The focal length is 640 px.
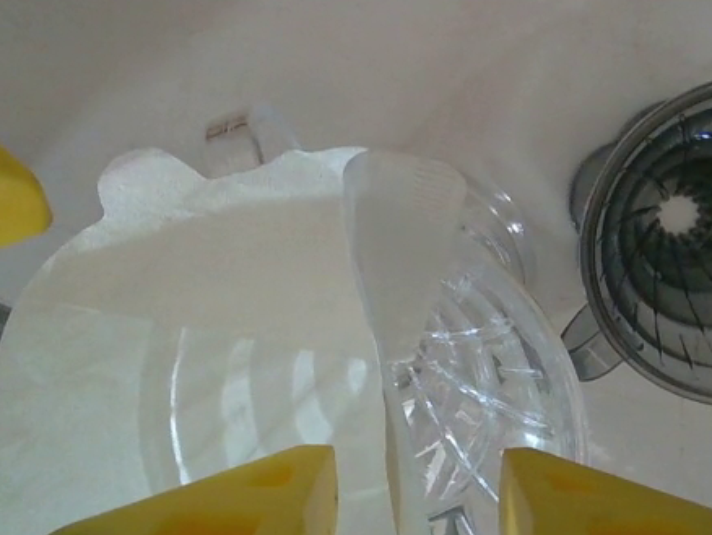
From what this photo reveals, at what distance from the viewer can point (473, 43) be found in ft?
0.885

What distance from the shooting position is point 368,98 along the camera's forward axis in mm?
284

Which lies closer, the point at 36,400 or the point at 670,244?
the point at 36,400

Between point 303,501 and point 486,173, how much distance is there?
0.226 meters

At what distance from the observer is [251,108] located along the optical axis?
0.296m

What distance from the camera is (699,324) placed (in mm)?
225

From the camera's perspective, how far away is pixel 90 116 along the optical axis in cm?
31.3

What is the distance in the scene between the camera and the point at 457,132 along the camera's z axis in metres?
0.279

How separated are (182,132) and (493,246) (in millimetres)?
154

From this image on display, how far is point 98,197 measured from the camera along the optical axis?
1.054 ft

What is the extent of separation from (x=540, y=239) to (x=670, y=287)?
0.061 m

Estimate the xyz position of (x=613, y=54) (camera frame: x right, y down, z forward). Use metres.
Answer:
(0.109, -0.090, 0.259)

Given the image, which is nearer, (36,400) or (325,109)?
(36,400)

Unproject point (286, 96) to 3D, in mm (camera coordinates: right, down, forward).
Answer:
(-31, -78, 291)

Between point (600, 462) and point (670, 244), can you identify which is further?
point (600, 462)

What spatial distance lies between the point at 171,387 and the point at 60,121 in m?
0.231

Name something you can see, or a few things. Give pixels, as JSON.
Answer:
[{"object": "clear ribbed dripper", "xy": [486, 395]}]

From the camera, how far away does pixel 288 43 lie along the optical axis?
0.939ft
